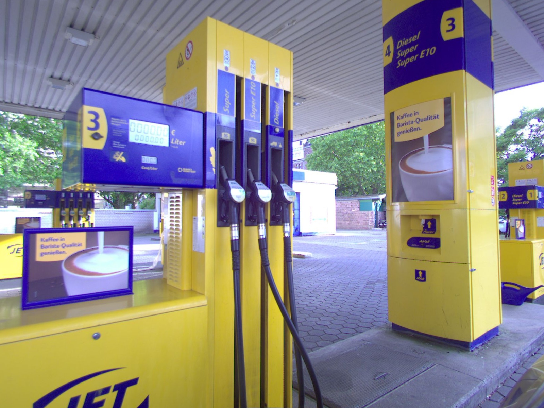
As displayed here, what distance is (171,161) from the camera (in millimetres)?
1296

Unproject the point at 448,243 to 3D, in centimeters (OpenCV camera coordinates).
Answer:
(948, 203, 1823)

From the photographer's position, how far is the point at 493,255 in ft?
18.1

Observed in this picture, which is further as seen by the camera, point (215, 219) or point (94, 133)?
point (215, 219)

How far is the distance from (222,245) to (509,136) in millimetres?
20495

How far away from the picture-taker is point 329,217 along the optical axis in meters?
25.3

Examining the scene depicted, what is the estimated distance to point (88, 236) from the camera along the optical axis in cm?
781

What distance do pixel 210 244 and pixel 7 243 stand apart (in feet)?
34.6

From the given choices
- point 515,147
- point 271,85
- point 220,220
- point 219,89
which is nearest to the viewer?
point 271,85

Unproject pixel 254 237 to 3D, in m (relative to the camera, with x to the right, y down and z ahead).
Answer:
(-0.56, 1.00, 10.50)

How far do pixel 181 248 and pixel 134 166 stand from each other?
25.4 feet

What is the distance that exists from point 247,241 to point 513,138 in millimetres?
21699

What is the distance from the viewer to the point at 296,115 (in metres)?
2.02

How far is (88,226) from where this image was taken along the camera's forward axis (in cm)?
783

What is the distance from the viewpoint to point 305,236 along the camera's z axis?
75.6 ft

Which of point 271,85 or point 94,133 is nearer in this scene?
point 94,133

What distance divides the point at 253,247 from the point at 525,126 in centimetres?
2340

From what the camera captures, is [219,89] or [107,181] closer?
[107,181]

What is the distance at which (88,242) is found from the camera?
7737mm

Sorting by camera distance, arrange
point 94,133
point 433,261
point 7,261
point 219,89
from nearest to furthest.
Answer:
point 94,133, point 219,89, point 7,261, point 433,261

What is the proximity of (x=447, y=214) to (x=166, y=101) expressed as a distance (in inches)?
117

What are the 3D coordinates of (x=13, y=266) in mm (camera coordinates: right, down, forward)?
(-5052, 1178, 6577)

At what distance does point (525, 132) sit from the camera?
2389cm
